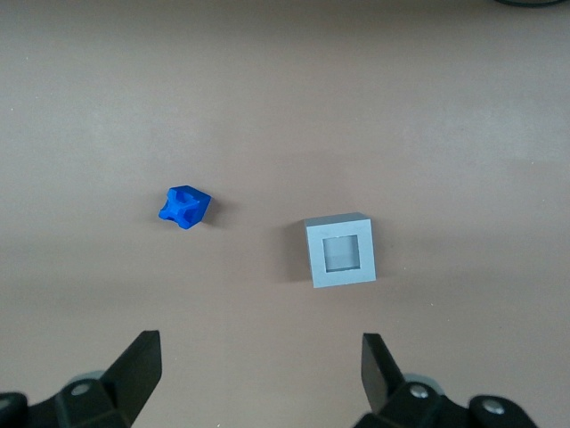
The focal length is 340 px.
Compute the depth of the point at (122,46) in camera coordinates. No need to be exact. Answer in a sentence.
=> The point at (122,46) sits about 20 inches away.
Taking depth into account, what's the distance between the point at (93,291) and the point at (490,325)? No need to be exact. Tell me briefly.
=> 26 inches
does the point at (402,90) sit further than 41 inches away from the lens
(yes/no)
=> No.
Could you tell me how far apart the point at (93,115) and the point at (13,77) really are? No need to be exact. Tell me briefly.
=> About 5 inches.
